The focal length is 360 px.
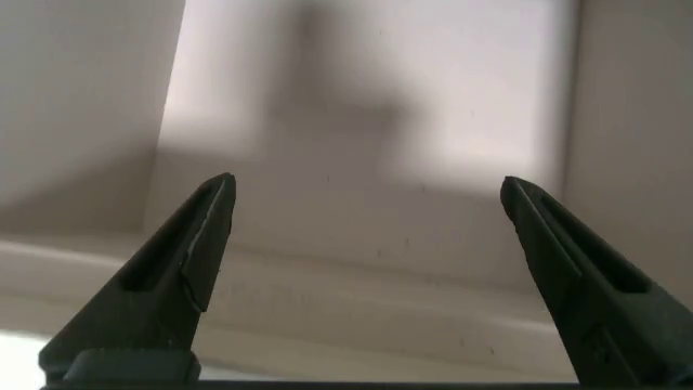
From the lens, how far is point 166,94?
11.30 inches

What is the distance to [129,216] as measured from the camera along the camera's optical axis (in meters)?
0.272

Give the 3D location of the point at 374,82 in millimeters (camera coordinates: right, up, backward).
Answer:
(24, 90, -286)

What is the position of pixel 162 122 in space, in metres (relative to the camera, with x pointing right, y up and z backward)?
(-0.148, 0.058, -0.288)

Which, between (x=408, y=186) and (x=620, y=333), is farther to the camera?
(x=408, y=186)

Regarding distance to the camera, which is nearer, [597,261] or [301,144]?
[597,261]

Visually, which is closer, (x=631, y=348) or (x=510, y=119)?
(x=631, y=348)

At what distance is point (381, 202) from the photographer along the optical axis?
283 millimetres

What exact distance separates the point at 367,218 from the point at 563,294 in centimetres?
19.4

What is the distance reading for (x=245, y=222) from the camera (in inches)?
11.14

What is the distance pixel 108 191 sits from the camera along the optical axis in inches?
9.83

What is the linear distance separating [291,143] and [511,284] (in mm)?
210

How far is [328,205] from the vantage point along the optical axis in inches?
11.22

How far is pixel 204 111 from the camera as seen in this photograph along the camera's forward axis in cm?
28.8

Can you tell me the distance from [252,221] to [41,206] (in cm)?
13.1

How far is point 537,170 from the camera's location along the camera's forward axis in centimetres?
28.0

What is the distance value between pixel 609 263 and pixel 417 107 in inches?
8.51

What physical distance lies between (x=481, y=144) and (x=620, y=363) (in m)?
0.229

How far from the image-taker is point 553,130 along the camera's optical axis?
10.91 inches

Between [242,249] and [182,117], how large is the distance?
0.388ft

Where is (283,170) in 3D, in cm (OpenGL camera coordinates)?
(-5.0, 1.9, -28.8)
